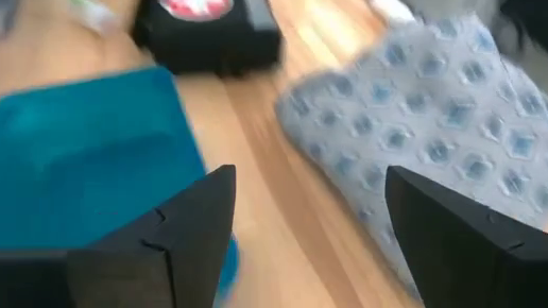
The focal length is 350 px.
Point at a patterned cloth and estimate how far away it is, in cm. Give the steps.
Location: (432, 109)
Endpoints: (351, 208), (523, 72)
Size in the image = √((523 - 351)² + (208 - 72)²) = 219 px
Actual size ≈ 16.1 cm
Depth = focal length · actual size / size in the image = 350 · 16.1 / 219 = 25.7 cm
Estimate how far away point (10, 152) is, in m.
0.243
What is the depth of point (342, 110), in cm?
26.8
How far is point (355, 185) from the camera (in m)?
0.242
